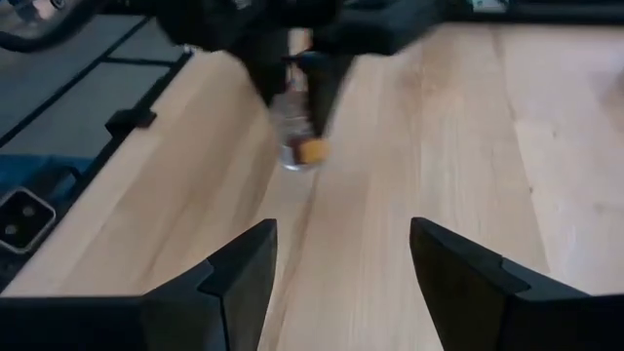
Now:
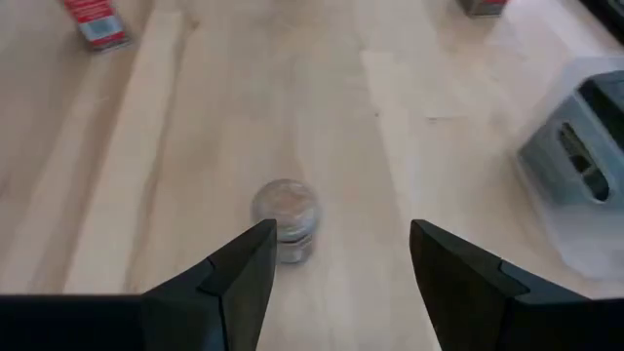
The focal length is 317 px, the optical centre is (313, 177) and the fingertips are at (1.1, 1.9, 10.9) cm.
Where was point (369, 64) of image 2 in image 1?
[522, 137]
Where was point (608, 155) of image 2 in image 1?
out of view
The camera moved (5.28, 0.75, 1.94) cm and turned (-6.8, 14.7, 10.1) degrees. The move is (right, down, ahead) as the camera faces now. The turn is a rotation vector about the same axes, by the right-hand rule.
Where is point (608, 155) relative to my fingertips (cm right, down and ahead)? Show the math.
In image 1: out of view, so can't triangulate
Depth by eye ≈ 18.7 cm
Right of the camera ≈ 17.6 cm
Down from the camera ≈ -1.3 cm
From the fingertips = (right, down, depth) - fingertips = (17.6, -1.3, 18.7) - (1.1, 1.9, 10.9) = (16.5, -3.2, 7.8) cm
Would the fingertips close on that exact spot? no
